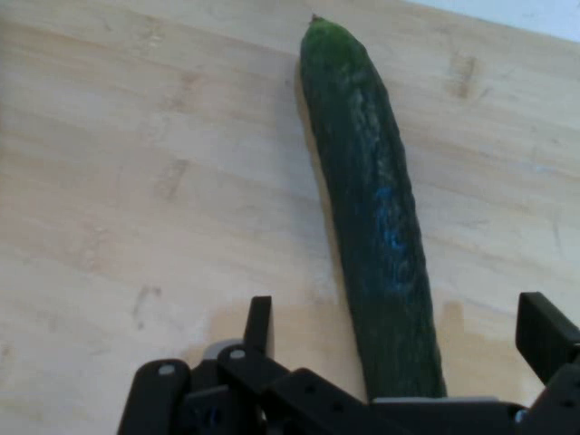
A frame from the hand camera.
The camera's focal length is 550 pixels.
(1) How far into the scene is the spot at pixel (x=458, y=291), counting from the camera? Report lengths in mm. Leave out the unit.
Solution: 281
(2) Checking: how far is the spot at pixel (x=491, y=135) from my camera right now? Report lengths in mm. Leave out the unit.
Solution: 298
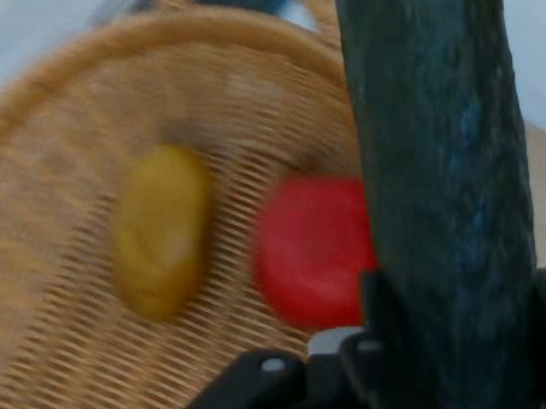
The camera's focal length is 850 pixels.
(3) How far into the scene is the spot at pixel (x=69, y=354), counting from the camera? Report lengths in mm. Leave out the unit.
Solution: 474
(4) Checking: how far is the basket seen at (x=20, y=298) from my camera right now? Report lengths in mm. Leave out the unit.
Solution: 484
